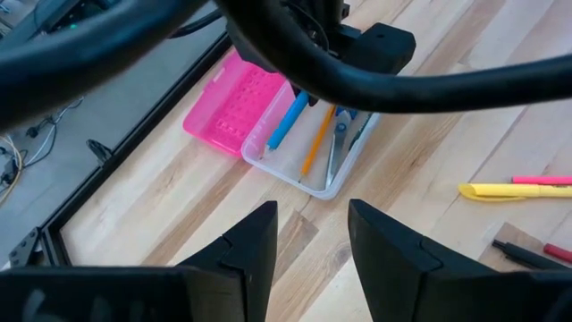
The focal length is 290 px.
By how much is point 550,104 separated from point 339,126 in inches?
8.29

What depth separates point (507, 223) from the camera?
25.7 centimetres

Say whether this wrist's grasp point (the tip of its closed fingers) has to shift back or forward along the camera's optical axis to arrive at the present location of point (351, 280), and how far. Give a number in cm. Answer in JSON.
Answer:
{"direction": "forward", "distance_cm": 17.5}

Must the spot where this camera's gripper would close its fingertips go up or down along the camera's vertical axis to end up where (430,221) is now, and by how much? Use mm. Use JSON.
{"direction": "down", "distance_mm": 37}

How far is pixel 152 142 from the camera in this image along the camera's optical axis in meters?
0.496

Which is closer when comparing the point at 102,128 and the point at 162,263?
the point at 162,263

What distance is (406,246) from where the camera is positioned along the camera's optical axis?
0.069 m

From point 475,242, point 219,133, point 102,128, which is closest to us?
point 475,242

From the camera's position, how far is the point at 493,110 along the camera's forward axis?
11.95 inches

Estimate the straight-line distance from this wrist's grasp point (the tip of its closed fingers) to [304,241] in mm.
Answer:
221

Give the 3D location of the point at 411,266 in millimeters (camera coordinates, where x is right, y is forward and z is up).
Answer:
(27, 62, -22)

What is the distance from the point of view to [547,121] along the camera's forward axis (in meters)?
0.280

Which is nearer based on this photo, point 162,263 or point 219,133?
point 162,263

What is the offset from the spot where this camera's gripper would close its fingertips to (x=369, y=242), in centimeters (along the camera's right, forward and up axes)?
(1.4, -2.5, -0.4)

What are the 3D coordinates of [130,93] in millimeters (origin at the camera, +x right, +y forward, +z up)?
(-1037, 1888, 460)

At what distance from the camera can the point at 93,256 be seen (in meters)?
0.432

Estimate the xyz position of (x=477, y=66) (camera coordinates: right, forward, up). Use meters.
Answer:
(0.220, 0.332, 0.112)

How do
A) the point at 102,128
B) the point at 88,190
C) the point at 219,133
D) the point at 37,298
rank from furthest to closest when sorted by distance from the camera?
the point at 102,128 > the point at 88,190 > the point at 219,133 > the point at 37,298

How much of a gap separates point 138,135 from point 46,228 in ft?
0.687

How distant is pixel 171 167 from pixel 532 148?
0.454 meters

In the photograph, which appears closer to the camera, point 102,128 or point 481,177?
point 481,177

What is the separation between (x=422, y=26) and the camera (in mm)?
388

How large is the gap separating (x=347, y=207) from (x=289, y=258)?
0.281 feet

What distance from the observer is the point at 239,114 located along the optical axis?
438mm

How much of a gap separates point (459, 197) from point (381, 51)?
164 mm

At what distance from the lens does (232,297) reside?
50 millimetres

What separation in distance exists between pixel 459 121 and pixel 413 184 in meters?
0.089
